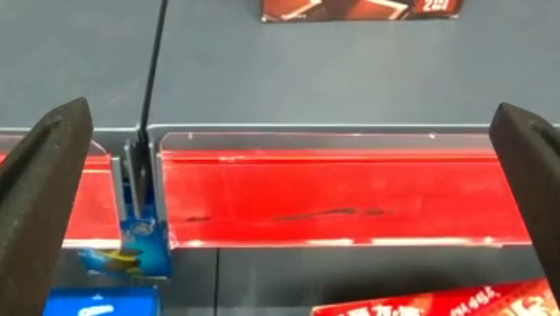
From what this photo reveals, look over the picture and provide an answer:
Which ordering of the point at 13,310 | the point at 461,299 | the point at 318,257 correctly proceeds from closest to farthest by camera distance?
the point at 13,310 < the point at 461,299 < the point at 318,257

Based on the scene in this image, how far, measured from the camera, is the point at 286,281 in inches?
23.52

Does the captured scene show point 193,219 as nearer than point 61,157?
No

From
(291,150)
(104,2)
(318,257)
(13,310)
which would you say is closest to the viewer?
(13,310)

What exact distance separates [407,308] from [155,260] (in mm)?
259

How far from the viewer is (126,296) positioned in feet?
1.483

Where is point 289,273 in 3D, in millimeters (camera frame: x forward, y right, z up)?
(602, 10, -131)

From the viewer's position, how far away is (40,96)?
204 mm

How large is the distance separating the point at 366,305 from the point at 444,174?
299 mm

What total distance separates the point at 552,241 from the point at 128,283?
525 mm

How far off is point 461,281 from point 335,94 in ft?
1.508

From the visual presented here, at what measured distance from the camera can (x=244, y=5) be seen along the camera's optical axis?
242 millimetres

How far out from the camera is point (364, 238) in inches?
8.46

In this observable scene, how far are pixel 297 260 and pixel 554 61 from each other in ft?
1.402

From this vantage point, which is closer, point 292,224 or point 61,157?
point 61,157

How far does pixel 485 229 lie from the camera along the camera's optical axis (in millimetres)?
216

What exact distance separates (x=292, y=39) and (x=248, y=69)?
0.088ft

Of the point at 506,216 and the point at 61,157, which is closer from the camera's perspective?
the point at 61,157

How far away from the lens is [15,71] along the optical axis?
0.697 ft

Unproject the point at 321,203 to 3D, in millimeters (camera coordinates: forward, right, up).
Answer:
(204, 16, -17)

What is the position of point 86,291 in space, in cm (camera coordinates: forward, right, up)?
(45.6, -17.0, -11.7)

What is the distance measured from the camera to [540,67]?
0.223 m

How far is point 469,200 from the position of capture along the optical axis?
20.6 cm
